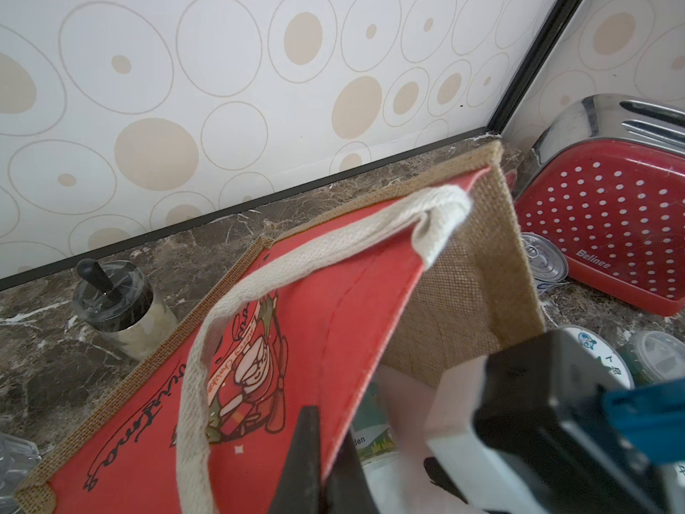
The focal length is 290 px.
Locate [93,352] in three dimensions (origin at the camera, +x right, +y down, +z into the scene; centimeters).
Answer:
(-30.0, 10.7, 32.3)

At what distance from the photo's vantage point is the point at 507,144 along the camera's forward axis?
69.8 centimetres

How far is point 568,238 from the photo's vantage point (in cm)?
45.0

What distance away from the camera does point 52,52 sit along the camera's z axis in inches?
10.30

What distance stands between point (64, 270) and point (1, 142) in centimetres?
16.2

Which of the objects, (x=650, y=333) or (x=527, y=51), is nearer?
(x=650, y=333)

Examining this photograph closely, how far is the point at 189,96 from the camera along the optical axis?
0.36m

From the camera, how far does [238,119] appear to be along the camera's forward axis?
413mm

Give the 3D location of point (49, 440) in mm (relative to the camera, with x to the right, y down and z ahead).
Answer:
(-302, 177, 272)

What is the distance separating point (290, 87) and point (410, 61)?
0.749ft

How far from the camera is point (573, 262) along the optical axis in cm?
46.5

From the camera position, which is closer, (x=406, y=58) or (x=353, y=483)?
(x=353, y=483)

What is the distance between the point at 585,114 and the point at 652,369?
0.32m

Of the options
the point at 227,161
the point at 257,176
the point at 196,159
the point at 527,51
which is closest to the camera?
the point at 196,159

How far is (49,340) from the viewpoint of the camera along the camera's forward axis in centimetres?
32.1

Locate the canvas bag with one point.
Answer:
[358,312]

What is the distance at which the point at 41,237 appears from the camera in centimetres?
36.7

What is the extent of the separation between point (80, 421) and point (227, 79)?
414mm
